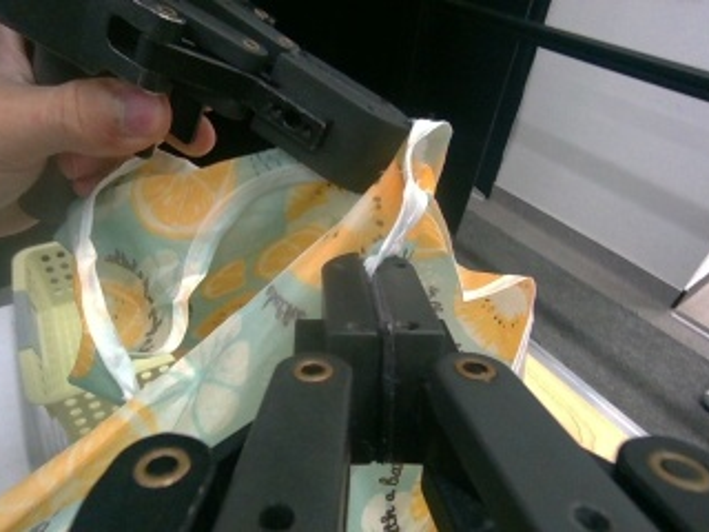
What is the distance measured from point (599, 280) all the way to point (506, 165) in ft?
1.898

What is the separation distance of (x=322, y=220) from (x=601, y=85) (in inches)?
67.80

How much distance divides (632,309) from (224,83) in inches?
69.92

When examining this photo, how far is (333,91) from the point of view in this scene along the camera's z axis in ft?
0.417

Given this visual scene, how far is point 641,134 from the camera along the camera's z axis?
1544 millimetres

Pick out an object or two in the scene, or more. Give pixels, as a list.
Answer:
- bag [229, 256]

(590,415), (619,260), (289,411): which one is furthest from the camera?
(619,260)

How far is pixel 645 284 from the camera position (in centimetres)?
167.5

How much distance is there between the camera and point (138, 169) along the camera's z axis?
0.580 feet

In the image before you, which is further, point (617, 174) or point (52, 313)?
point (617, 174)

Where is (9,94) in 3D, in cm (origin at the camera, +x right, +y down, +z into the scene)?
(-10.4, -5.2, 13.8)

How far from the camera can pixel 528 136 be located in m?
1.865

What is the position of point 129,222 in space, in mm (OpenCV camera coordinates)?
(-87, -17, 181)

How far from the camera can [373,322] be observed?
0.085m

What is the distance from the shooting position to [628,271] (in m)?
1.711

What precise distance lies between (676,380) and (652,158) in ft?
2.183

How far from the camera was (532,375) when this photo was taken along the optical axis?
21.81 inches

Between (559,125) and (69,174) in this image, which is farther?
(559,125)
